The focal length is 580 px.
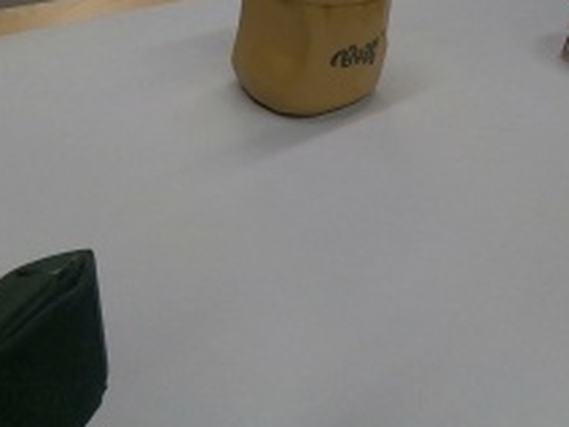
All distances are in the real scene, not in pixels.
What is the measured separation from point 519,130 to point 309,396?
216 millimetres

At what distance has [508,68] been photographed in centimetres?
38.7

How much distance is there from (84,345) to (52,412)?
0.010 metres

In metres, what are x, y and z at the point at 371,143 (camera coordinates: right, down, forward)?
(0.045, -0.035, 0.297)

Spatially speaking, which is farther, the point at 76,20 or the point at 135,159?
the point at 76,20

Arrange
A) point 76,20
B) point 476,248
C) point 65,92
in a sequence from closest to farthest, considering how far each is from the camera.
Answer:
point 476,248
point 65,92
point 76,20

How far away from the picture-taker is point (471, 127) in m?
0.318

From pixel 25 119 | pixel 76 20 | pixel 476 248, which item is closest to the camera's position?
pixel 476 248

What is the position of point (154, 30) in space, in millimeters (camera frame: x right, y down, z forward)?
(-85, -119, 390)

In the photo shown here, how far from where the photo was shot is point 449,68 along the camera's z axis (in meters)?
0.379

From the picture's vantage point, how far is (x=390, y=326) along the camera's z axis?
200 millimetres

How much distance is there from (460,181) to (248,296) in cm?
12.7

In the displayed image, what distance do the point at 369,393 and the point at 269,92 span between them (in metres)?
0.177

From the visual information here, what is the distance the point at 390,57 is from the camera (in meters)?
0.385

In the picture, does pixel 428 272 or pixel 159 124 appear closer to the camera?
pixel 428 272

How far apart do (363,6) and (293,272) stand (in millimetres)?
144

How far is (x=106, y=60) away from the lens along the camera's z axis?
0.351 m

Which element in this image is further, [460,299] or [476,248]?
[476,248]

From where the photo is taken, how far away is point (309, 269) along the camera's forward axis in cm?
22.1

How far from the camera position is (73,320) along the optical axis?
81 millimetres

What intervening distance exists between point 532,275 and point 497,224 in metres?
0.032

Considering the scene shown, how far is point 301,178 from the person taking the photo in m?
0.268

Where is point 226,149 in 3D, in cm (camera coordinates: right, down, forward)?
(-2.7, -3.1, 28.4)
